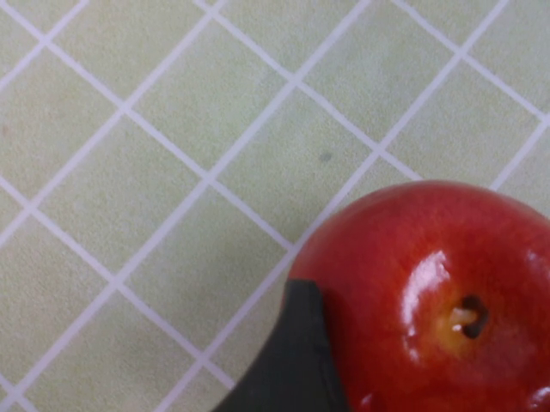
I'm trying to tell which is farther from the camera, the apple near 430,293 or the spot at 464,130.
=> The spot at 464,130 is further.
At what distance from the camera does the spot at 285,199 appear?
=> Looks like 0.181 m.
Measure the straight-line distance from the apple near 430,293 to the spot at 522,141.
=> It's about 0.108 m.
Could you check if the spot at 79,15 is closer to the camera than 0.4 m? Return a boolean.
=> true
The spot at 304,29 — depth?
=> 0.190 m from the camera.
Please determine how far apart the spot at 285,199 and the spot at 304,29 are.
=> They're about 0.063 m apart.
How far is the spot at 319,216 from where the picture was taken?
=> Close to 0.179 m.
